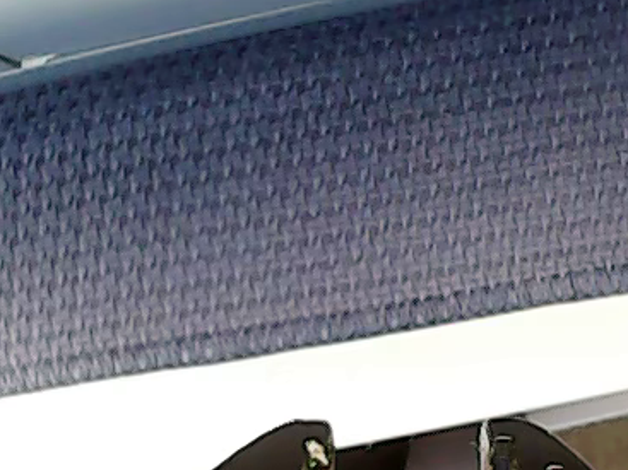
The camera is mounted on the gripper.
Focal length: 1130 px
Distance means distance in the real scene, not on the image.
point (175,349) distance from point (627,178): 135 mm
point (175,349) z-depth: 320 mm
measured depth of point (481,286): 310 mm
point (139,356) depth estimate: 321 mm
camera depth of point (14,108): 317 mm
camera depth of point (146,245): 317 mm
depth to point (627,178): 302 mm
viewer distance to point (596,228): 304 mm
